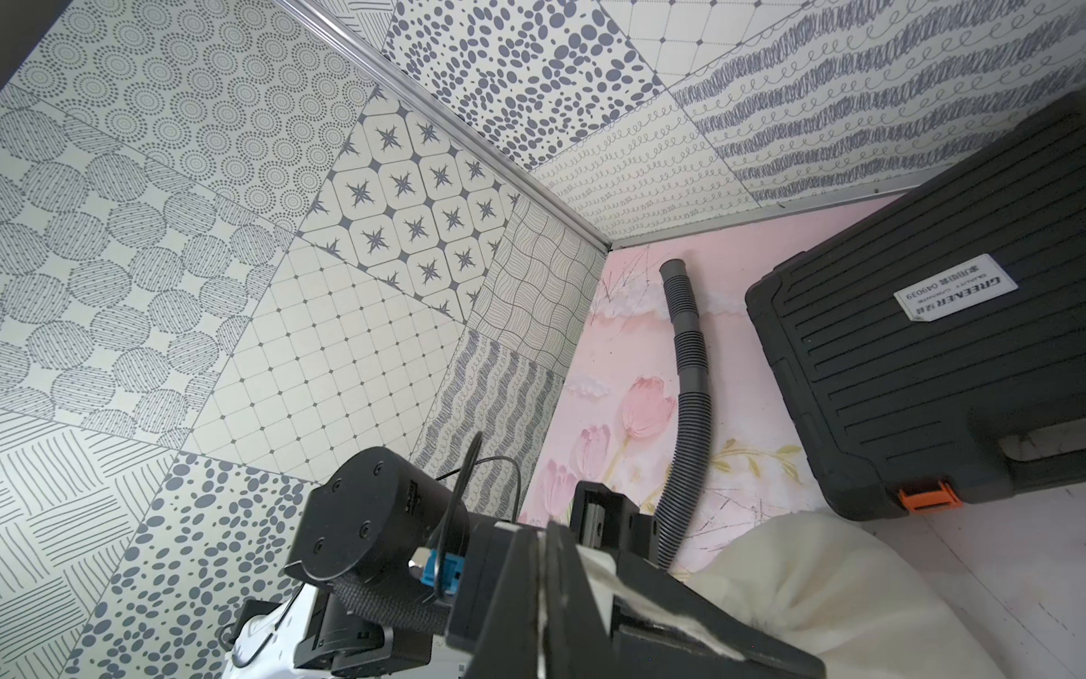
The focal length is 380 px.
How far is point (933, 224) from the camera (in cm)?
38.2
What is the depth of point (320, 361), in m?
0.67
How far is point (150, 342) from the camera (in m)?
0.55
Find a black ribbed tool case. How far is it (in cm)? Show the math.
Pixel: (906, 394)
Edges: (914, 190), (981, 501)
Apparent size = sqrt((981 - 914)^2 + (501 - 190)^2) = 318 px
Actual size ≈ 28.8 cm
Depth = focal length * actual size / apparent size = 380 * 28.8 / 318 = 34.4 cm
